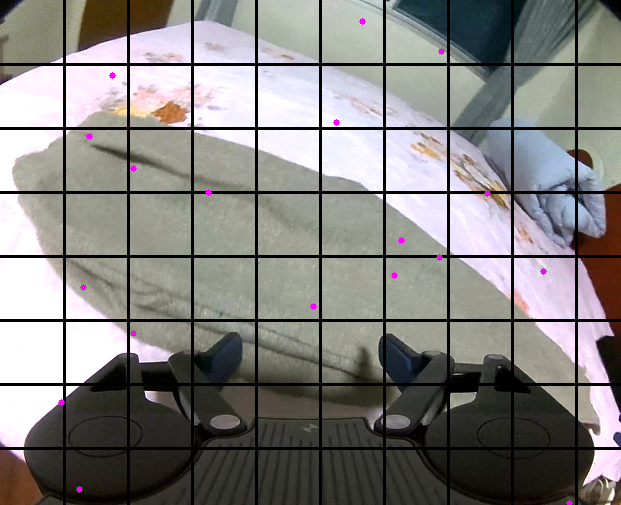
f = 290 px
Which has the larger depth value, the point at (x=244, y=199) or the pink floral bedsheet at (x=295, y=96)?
pink floral bedsheet at (x=295, y=96)
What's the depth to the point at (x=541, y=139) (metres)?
0.772
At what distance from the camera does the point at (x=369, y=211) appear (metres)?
0.314
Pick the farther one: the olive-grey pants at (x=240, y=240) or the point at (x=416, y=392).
olive-grey pants at (x=240, y=240)
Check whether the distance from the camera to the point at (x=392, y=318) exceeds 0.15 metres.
Yes
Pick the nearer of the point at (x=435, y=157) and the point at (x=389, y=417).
point at (x=389, y=417)
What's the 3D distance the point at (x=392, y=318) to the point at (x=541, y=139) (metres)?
1.120
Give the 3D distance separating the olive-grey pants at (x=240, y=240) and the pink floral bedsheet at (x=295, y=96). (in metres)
0.435
